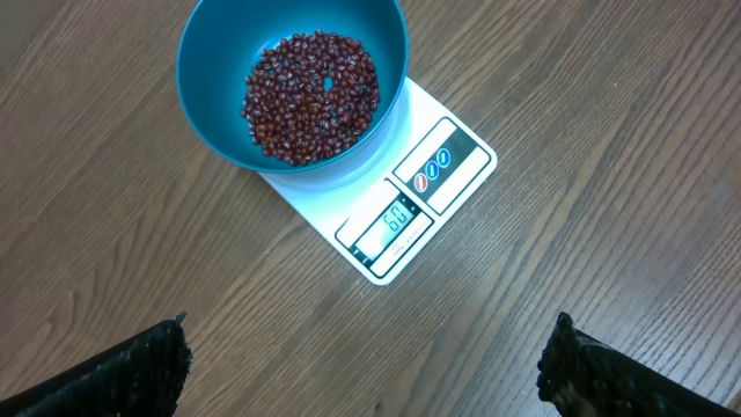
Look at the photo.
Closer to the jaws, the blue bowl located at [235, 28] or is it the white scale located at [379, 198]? white scale
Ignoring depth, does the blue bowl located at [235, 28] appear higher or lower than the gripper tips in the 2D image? higher
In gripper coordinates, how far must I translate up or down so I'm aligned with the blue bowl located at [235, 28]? up: 7.1 cm
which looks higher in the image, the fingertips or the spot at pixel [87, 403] the fingertips
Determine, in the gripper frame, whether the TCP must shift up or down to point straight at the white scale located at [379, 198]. down
